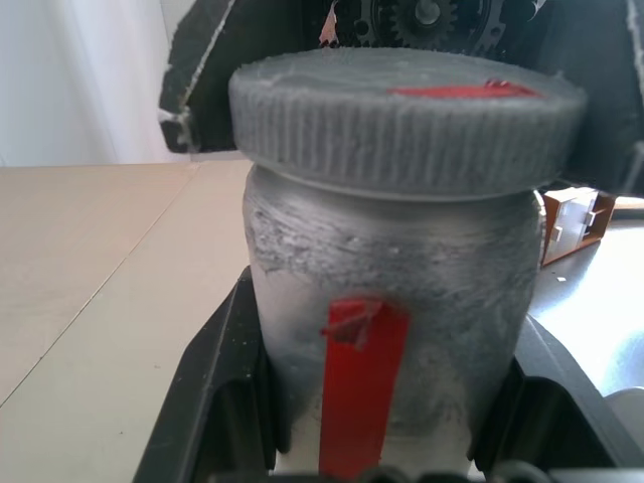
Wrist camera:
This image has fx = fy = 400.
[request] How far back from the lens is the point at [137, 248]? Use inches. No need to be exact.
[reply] 17 inches.
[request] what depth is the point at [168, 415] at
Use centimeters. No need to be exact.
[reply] 6 centimeters.
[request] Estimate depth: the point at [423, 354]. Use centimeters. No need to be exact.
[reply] 6 centimeters.
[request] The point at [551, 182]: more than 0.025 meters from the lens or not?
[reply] Yes.
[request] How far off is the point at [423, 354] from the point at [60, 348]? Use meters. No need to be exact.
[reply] 0.33 meters.
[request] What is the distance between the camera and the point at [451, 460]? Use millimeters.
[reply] 66 millimeters.
